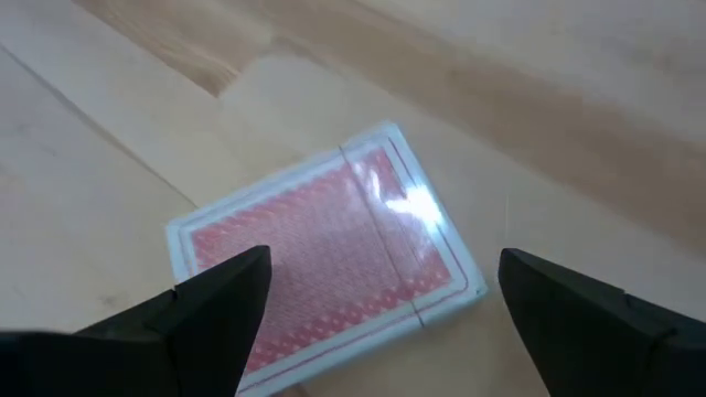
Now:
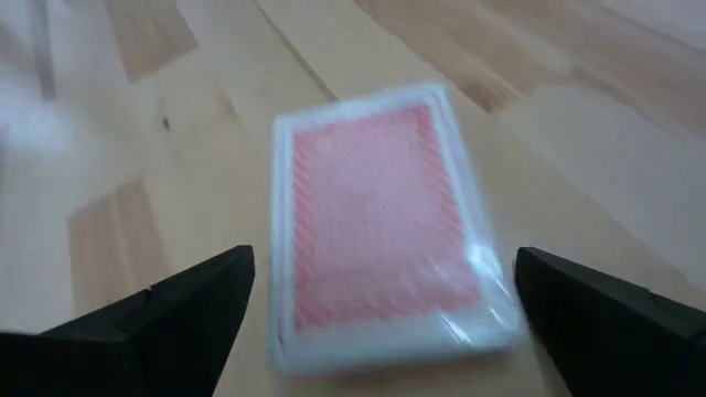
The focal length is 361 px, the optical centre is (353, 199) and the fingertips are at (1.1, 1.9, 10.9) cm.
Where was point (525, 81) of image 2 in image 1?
[240, 58]
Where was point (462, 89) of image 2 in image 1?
[195, 81]
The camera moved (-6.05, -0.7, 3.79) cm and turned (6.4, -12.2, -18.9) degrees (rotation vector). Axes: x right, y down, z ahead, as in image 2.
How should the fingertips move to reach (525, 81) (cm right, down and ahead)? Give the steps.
In image 1: (240, 58)
Lens distortion: small
With the camera's turn undone = (240, 58) rotated by (-6.4, 12.2, 18.9) degrees = (363, 91)
Parallax in x = 363 − 525 = -162 px
Pixels from centre = 363 − 353 = 10 px
Depth = (focal length × move right − pixels from centre × move ahead) / parallax = (361 × (-6.05) − 10 × 3.79) / (-162) = (-2184.05 − 37.9) / (-162) = -2221.95 / (-162) = 13.7 cm
Right of the camera = (x − centre x) × depth / focal length = (525 − 353) × 13.7 / 361 = 6.5 cm
Down from the camera = (y − centre y) × depth / focal length = (81 − 199) × 13.7 / 361 = -4.5 cm
From the fingertips = (right, down, depth) − fingertips = (6.5, -4.5, 13.7) − (1.1, 1.9, 10.9) = (5.4, -6.4, 2.8) cm
Between the fingers? no
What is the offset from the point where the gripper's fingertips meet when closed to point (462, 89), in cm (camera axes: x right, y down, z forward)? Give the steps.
In image 1: (195, 81)
Lens distortion: small
With the camera's turn undone = (195, 81) rotated by (-6.4, 12.2, 18.9) degrees = (318, 100)
Parallax in x = 318 − 462 = -144 px
Pixels from centre = 318 − 353 = -35 px
Depth = (focal length × move right − pixels from centre × move ahead) / parallax = (361 × (-6.05) − (-35) × 3.79) / (-144) = (-2184.05 − (-132.65)) / (-144) = -2051.4 / (-144) = 14.2 cm
Right of the camera = (x − centre x) × depth / focal length = (462 − 353) × 14.2 / 361 = 4.3 cm
Down from the camera = (y − centre y) × depth / focal length = (89 − 199) × 14.2 / 361 = -4.3 cm
From the fingertips = (right, down, depth) − fingertips = (4.3, -4.3, 14.2) − (1.1, 1.9, 10.9) = (3.2, -6.2, 3.3) cm
Between the fingers? no
